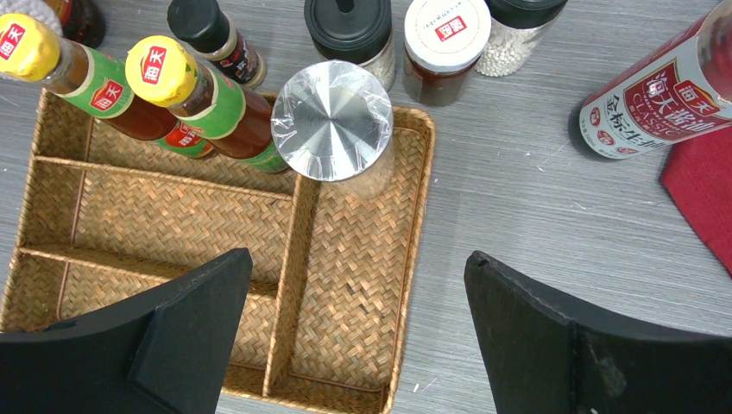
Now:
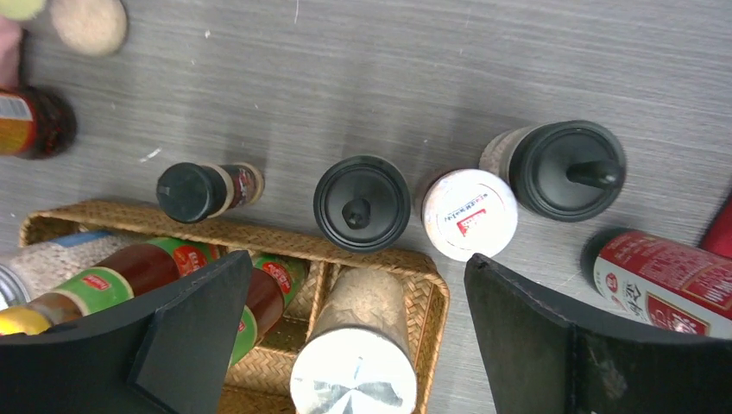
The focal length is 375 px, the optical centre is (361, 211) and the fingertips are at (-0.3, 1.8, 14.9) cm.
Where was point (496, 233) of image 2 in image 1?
[471, 40]
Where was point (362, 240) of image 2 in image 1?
[348, 38]
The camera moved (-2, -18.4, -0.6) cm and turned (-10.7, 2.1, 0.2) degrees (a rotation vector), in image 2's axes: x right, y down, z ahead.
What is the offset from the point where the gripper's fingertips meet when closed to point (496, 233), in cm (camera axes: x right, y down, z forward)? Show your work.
Match in image 1: (471, 40)
Lens distortion: small
With the camera's turn undone = (471, 40) rotated by (10.7, -2.1, -0.2) degrees = (467, -52)
Disparity in y = -52 − 233 = -285 px
Pixels from centre = -52 − 211 = -263 px
Depth = (focal length × move down − pixels from centre × move ahead) / disparity = (375 × (-18.4) − (-263) × (-0.6)) / (-285) = (-6900 − 157.8) / (-285) = -7057.8 / (-285) = 24.8 cm
Right of the camera = (x − centre x) × depth / focal length = (496 − 361) × 24.8 / 375 = 8.9 cm
Down from the camera = (y − centre y) × depth / focal length = (233 − 211) × 24.8 / 375 = 1.5 cm
Offset = (right, down, depth) − fingertips = (8.9, 1.5, 24.8) − (-0.3, 1.8, 14.9) = (9.2, -0.3, 9.9) cm
Between the fingers? no
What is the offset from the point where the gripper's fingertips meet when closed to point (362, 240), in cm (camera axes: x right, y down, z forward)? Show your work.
Match in image 1: (348, 38)
Lens distortion: small
With the camera's turn undone = (348, 38) rotated by (10.7, -2.1, -0.2) degrees = (331, -57)
Disparity in y = -57 − 240 = -297 px
Pixels from centre = -57 − 211 = -268 px
Depth = (focal length × move down − pixels from centre × move ahead) / disparity = (375 × (-18.4) − (-268) × (-0.6)) / (-297) = (-6900 − 160.8) / (-297) = -7060.8 / (-297) = 23.8 cm
Right of the camera = (x − centre x) × depth / focal length = (362 − 361) × 23.8 / 375 = 0.1 cm
Down from the camera = (y − centre y) × depth / focal length = (240 − 211) × 23.8 / 375 = 1.8 cm
Offset = (right, down, depth) − fingertips = (0.1, 1.8, 23.8) − (-0.3, 1.8, 14.9) = (0.4, 0.0, 8.9) cm
Between the fingers? no
